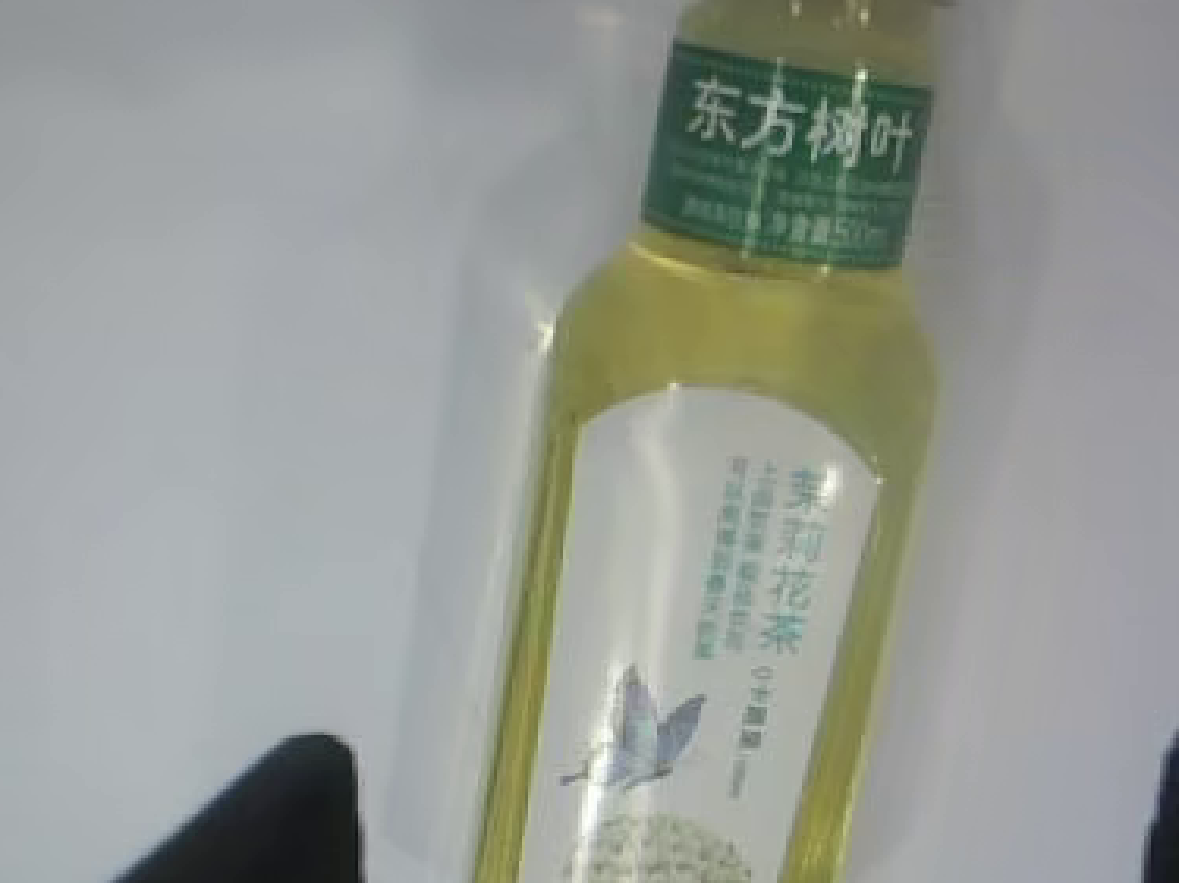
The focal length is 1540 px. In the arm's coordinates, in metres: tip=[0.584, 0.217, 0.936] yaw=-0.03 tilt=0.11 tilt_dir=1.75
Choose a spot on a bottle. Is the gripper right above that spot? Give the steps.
Bottle: pixel (743, 372)
Going straight down, the gripper lands at: (764, 476)
Gap right in the picture ≈ -0.003 m
Gap up in the picture ≈ 0.014 m
Picture right, in the arm's axes = (cos(yaw), sin(yaw)) = (cos(-0.03), sin(-0.03)) = (1.000, -0.030)
Picture up, in the arm's axes = (-sin(yaw), cos(yaw)) = (0.030, 1.000)
Move = gap right × picture right + gap up × picture up = -0.003 × (1.000, -0.030) + 0.014 × (0.030, 1.000) = (-0.003, 0.014) m
New position = tip + move = (0.584, 0.217) + (-0.003, 0.014) = (0.581, 0.231) m
Length of the move = √((-0.003)² + 0.014²) = 0.014 m
Lined up (within 0.02 m)? 0.014 < 0.02, so yes
